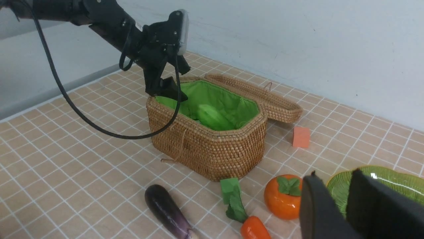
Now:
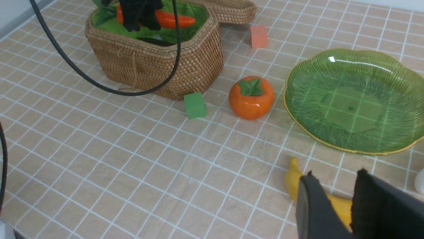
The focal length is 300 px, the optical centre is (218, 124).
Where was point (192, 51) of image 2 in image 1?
[239, 139]
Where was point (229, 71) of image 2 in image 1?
[266, 163]
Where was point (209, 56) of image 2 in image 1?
[253, 147]
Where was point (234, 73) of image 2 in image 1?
[271, 167]
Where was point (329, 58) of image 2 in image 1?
[370, 174]
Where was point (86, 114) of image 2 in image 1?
[124, 176]
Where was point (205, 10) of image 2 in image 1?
[256, 106]
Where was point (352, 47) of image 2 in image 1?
[393, 167]
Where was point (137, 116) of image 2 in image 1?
[171, 188]
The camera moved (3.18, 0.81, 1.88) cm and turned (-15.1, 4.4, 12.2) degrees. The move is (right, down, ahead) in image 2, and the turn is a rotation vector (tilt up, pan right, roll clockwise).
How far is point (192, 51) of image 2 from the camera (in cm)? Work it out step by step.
In image 1: (239, 139)
Lens distortion: small
With the camera's turn undone = (239, 139) rotated by (15.1, -4.4, -12.2) degrees = (210, 57)
Parallax in x = 210 − 192 = 18 px
Pixels from centre = 210 − 218 = -8 px
Depth = (focal length × move right − pixels from centre × move ahead) ÷ parallax = (300 × 3.18 − (-8) × 1.88) ÷ 18 = (954 − (-15.04)) ÷ 18 = 969.04 ÷ 18 = 53.8 cm
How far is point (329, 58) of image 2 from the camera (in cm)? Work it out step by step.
In image 1: (370, 174)
Lens distortion: small
With the camera's turn undone = (370, 174) rotated by (15.1, -4.4, -12.2) degrees = (341, 65)
Parallax in x = 341 − 329 = 12 px
Pixels from centre = 341 − 218 = 123 px
Depth = (focal length × move right − pixels from centre × move ahead) ÷ parallax = (300 × 3.18 − 123 × 1.88) ÷ 12 = (954 − 231.24) ÷ 12 = 722.76 ÷ 12 = 60.2 cm
